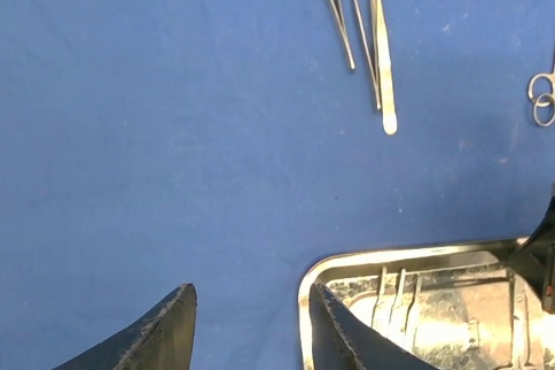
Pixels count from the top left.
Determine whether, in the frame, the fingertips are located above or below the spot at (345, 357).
In the frame, the fingertips are above the spot at (345, 357).
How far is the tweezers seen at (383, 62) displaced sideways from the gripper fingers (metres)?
Probably 0.097 metres to the right.
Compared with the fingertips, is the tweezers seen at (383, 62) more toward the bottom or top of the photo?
The tweezers seen at (383, 62) is closer to the top edge than the fingertips.
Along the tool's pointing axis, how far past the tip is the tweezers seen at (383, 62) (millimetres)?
Estimated 256 millimetres.
